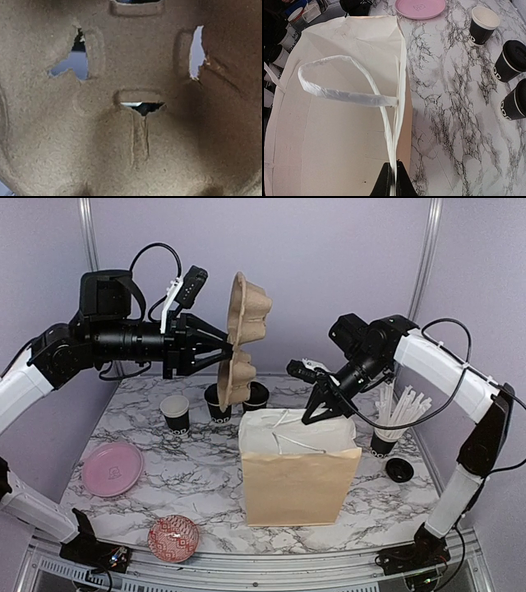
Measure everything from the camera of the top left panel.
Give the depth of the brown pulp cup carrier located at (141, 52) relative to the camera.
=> 0.098 m
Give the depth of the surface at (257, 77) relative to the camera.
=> 0.070 m
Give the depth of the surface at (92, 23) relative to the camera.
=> 0.093 m
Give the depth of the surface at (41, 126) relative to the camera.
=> 0.085 m
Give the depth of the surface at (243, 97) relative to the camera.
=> 0.077 m
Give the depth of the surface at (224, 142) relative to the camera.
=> 0.089 m
